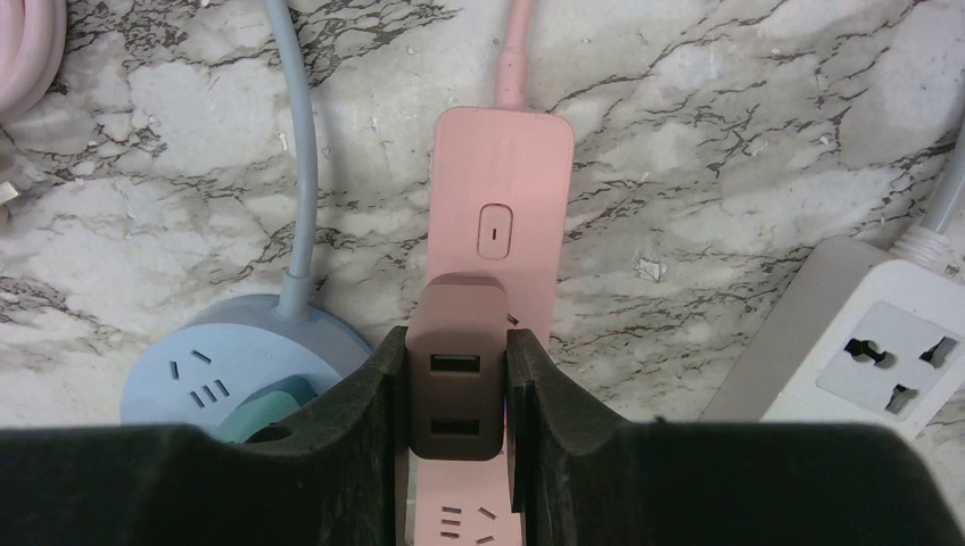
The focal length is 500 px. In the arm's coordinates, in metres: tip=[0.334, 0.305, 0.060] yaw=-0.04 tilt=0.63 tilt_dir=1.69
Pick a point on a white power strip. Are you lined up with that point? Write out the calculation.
White power strip: at (852, 357)
Going straight down, the gripper lands at: (463, 337)
Offset right in the image ≈ 0.127 m
Offset up in the image ≈ -0.013 m
Image right, in the arm's axes = (cos(yaw), sin(yaw)) = (cos(-0.04), sin(-0.04)) = (0.999, -0.040)
Image up, in the arm's axes = (-sin(yaw), cos(yaw)) = (0.040, 0.999)
Move = offset right * image right + offset up * image up = 0.127 * (0.999, -0.040) + (-0.013) * (0.040, 0.999) = (0.126, -0.018) m
Target = tip + move = (0.334, 0.305) + (0.126, -0.018) = (0.460, 0.287) m
Length of the move = sqrt(0.126^2 + (-0.018)^2) = 0.127 m
Lined up (within 0.02 m)? 0.127 >= 0.02, so no
